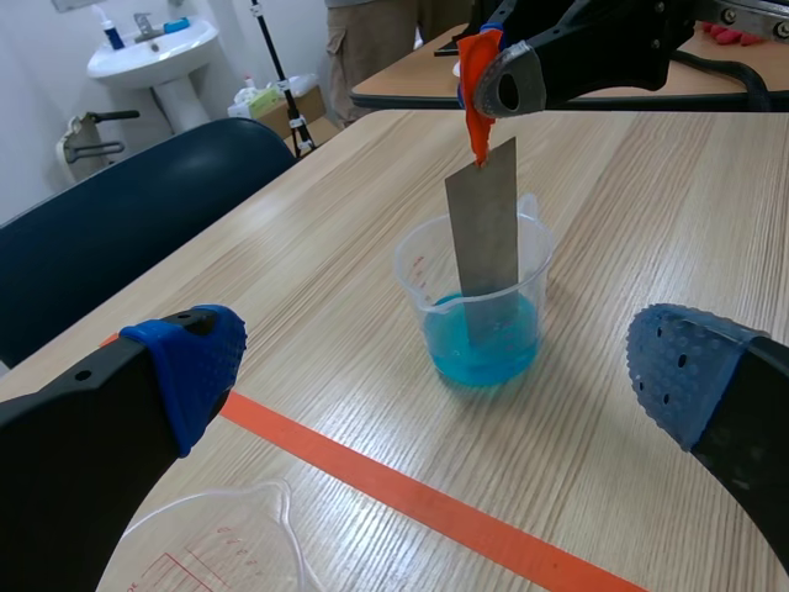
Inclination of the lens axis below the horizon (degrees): 38
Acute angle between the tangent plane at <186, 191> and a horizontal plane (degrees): 55
